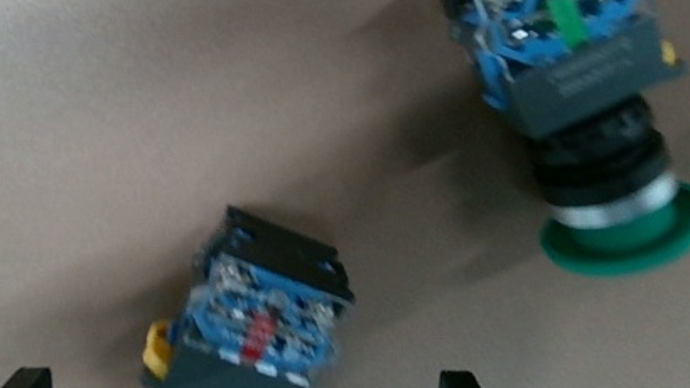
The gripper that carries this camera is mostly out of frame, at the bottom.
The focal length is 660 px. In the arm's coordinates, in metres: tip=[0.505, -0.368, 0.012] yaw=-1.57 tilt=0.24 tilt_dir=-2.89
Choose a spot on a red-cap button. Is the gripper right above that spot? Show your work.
Red-cap button: pixel (250, 341)
Where the gripper would land: (247, 384)
Gap right in the image ≈ 0.001 m
Gap up in the image ≈ 0.019 m
Image right, in the arm's axes = (cos(yaw), sin(yaw)) = (cos(-1.57), sin(-1.57)) = (0.001, -1.000)
Image up, in the arm's axes = (-sin(yaw), cos(yaw)) = (1.000, 0.001)
Move = gap right * image right + gap up * image up = 0.001 * (0.001, -1.000) + 0.019 * (1.000, 0.001) = (0.019, -0.001) m
Goal = tip + move = (0.505, -0.368) + (0.019, -0.001) = (0.524, -0.369) m
Length of the move = sqrt(0.019^2 + (-0.001)^2) = 0.019 m
Lined up (within 0.02 m)? 0.019 < 0.02, so yes
